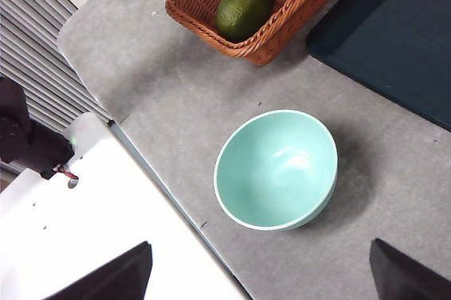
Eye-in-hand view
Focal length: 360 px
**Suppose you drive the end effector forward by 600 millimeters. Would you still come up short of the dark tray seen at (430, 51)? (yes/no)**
No.

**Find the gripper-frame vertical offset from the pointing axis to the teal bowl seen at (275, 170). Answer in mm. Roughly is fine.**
70 millimeters down.

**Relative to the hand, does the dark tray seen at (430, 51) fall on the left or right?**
Right.

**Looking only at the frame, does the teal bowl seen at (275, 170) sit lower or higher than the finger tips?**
Higher.

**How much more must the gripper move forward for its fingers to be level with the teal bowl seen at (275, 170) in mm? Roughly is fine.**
~247 millimeters.

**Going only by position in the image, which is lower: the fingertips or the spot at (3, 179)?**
The fingertips.

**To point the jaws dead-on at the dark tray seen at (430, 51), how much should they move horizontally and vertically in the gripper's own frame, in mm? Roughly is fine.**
173 millimeters to the right, then 47 millimeters up.

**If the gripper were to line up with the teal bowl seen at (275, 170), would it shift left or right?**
Right.

